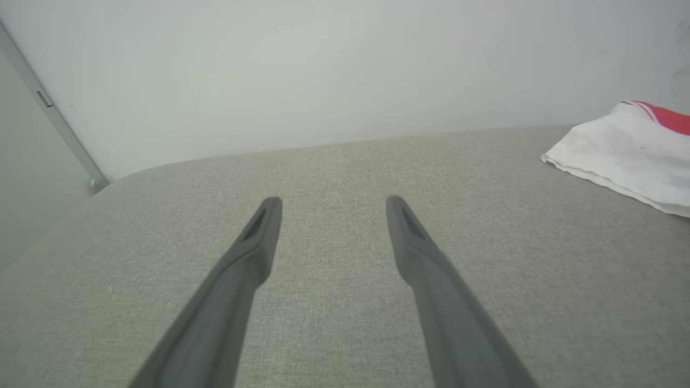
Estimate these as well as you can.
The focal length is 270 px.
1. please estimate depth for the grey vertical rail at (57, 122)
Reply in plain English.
The depth is 58.3 cm.
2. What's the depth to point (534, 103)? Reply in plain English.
Close to 56.3 cm.
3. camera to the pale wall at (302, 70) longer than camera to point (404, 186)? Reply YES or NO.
YES
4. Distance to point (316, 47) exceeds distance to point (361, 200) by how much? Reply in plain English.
24.1 cm more distance.
